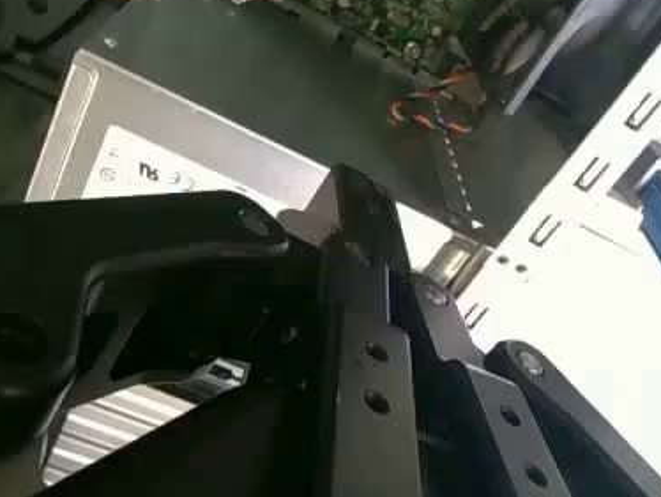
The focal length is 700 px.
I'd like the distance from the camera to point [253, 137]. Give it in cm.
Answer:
around 21.4 cm
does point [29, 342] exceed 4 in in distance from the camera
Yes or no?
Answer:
no
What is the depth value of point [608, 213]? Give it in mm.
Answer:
around 406 mm
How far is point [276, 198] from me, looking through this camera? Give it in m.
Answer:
around 0.225 m
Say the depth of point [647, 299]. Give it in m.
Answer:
around 0.442 m
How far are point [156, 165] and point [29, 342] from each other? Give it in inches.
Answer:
around 6.1 in
